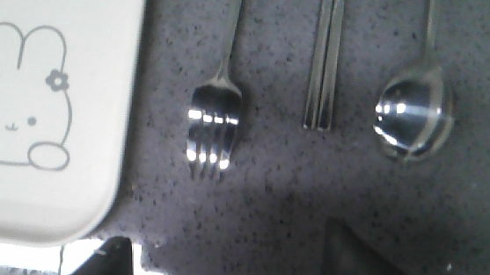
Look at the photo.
If every pixel's x is replaced by the image width minus x, which side of the spoon seen at 413,122 does the fork seen at 214,112 land on, right or left?
Answer: right
For the white plate seen at 42,21 to come early in a sideways sweep across the picture, which side should the sweep start on, left or right?
Answer: left
Pushing the white plate seen at 42,21 leftward: does that bring it nearer the image centre?
Answer: no
Would a gripper moving from the spoon seen at 413,122 to the fork seen at 214,112 need to go rightward in the frame?
Answer: no
